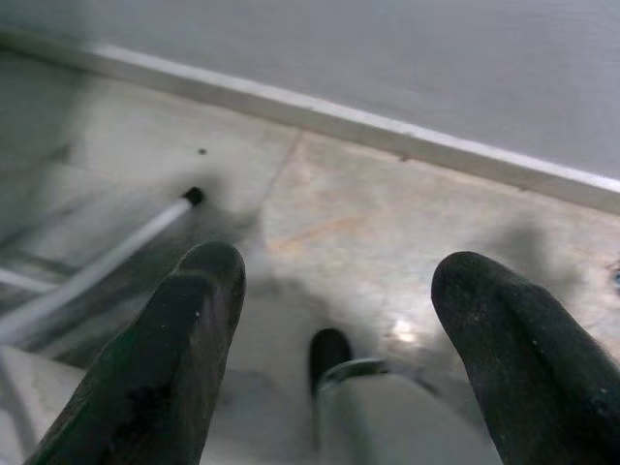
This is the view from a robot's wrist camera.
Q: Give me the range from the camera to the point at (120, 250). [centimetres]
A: 59.5 centimetres
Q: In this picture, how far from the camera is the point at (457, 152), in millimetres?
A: 583 millimetres
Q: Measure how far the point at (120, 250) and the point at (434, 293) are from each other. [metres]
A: 0.589 metres
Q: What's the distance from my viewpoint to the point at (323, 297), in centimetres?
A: 63.1 centimetres
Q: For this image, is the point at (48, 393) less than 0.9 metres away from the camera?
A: yep
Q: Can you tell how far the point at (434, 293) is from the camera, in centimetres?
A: 10.3 centimetres
